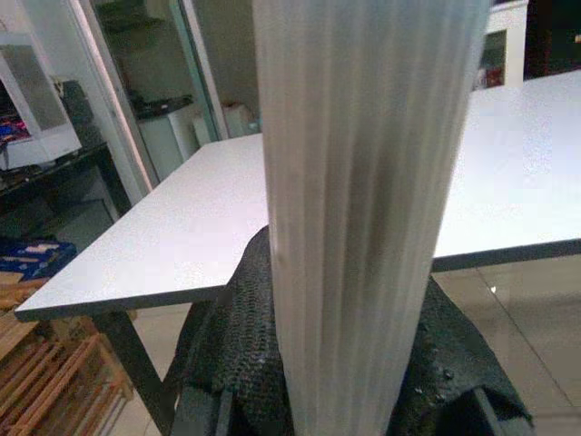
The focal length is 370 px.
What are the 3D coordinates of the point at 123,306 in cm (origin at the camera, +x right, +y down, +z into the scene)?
(-18.7, 10.0, 40.7)

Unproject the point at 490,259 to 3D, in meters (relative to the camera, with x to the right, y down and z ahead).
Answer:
(0.182, 0.038, 0.331)

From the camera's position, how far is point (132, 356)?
519 millimetres

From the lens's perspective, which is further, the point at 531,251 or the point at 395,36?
the point at 531,251

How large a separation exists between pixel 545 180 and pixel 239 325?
0.47m

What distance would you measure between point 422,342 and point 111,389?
53.05 inches

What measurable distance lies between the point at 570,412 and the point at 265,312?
3.728 ft

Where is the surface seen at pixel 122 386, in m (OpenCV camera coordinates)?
(-0.535, 0.537, 1.155)

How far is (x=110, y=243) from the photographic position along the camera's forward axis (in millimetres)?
554

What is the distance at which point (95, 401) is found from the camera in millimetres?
1157

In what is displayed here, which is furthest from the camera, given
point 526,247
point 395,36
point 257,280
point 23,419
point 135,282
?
point 23,419

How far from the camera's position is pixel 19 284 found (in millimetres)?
1009

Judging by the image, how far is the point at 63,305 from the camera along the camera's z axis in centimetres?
41.7

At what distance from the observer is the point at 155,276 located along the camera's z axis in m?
0.43

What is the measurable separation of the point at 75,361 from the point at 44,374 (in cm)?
11.1

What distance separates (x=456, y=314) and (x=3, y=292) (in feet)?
4.15

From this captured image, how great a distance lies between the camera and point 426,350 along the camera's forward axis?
0.202 ft

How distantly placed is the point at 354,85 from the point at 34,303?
1.690 feet

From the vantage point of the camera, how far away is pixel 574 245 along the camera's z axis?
1.049 ft

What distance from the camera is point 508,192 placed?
0.42 meters

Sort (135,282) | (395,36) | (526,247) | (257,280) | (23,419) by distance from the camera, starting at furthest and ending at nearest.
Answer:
1. (23,419)
2. (135,282)
3. (526,247)
4. (257,280)
5. (395,36)

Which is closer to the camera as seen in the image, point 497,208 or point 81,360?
point 497,208
